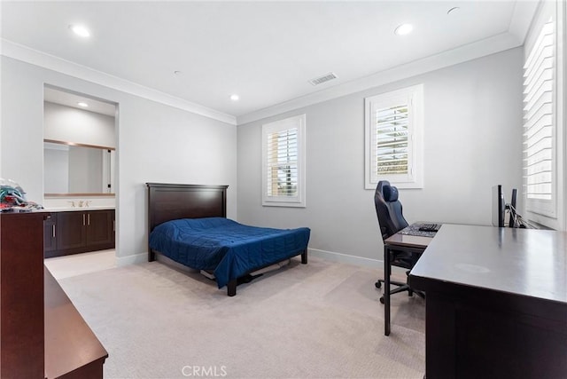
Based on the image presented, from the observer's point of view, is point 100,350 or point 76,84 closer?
point 100,350

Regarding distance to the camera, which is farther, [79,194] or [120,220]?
[79,194]

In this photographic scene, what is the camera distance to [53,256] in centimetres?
392

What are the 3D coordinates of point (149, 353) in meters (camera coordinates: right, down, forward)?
(-0.91, 1.11, 1.62)

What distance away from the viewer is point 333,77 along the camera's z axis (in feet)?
11.3

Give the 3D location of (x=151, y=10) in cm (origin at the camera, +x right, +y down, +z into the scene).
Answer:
(-119, -162, 216)

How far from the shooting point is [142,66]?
10.2 ft

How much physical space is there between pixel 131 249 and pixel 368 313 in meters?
3.46

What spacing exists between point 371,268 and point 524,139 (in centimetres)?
222

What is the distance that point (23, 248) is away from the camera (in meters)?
0.61

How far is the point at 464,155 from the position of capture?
9.11 ft

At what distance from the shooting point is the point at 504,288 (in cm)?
56

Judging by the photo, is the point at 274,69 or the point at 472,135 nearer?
the point at 472,135

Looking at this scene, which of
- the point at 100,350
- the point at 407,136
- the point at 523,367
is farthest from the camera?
the point at 407,136

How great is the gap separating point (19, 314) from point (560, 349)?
51.2 inches

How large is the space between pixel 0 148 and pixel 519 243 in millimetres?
4521

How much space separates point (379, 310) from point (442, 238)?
1.27 m

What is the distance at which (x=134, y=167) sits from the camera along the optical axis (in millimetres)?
3709

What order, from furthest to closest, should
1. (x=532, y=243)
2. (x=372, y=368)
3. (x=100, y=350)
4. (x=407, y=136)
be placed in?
1. (x=407, y=136)
2. (x=372, y=368)
3. (x=532, y=243)
4. (x=100, y=350)

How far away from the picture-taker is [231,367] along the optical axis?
58.7 inches

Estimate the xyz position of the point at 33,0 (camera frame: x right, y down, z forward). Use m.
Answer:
(-2.16, -1.63, 2.05)

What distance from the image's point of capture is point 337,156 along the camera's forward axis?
150 inches

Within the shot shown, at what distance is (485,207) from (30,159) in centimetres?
529
